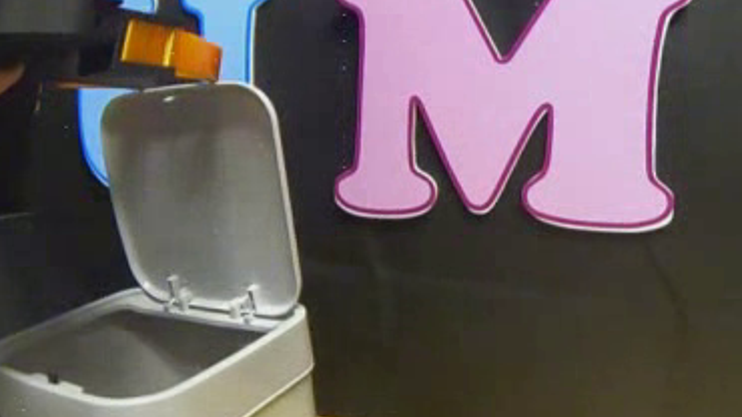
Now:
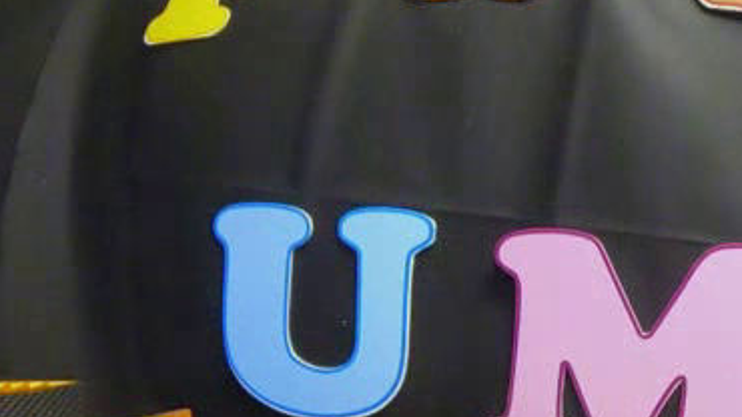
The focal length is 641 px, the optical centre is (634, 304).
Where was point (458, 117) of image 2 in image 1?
out of view
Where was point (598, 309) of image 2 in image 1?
[450, 36]
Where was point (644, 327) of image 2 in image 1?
[502, 51]
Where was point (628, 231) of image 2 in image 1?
out of view
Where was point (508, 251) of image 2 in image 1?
out of view
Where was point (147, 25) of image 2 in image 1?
out of view
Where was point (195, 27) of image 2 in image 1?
out of view
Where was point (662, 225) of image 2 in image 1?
out of view
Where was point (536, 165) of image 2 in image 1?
out of view
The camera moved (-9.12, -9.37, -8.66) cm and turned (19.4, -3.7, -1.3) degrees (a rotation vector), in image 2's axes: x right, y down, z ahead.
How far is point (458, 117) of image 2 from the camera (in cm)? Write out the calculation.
Match in image 1: out of view, so can't triangulate
Depth by eye ≈ 70.6 cm
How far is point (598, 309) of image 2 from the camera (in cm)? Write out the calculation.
Match in image 1: (450, 36)
Lens distortion: too large to triangulate
Depth by eye ≈ 68.0 cm
